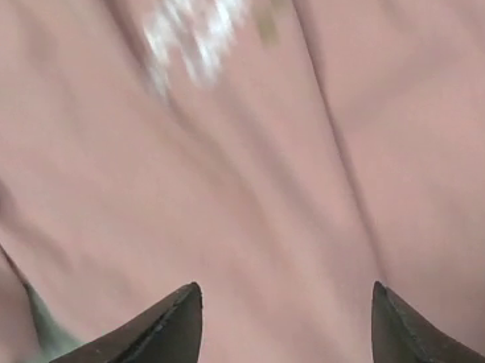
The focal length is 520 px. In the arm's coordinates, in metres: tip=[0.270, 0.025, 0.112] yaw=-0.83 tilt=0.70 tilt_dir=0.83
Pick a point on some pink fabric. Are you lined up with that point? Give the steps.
Pink fabric: pixel (405, 143)
Going straight down, the gripper lands at: (309, 232)
Gap right in the image ≈ 0.045 m
Gap up in the image ≈ 0.043 m
Image right, in the arm's axes = (cos(yaw), sin(yaw)) = (cos(-0.83), sin(-0.83)) = (0.675, -0.738)
Image up, in the arm's axes = (-sin(yaw), cos(yaw)) = (0.738, 0.675)
Move = gap right × image right + gap up × image up = 0.045 × (0.675, -0.738) + 0.043 × (0.738, 0.675) = (0.062, -0.004) m
New position = tip + move = (0.270, 0.025) + (0.062, -0.004) = (0.332, 0.021) m
Length of the move = √(0.062² + (-0.004)²) = 0.062 m
Lined up (within 0.02 m)? 0.062 ≥ 0.02, so no
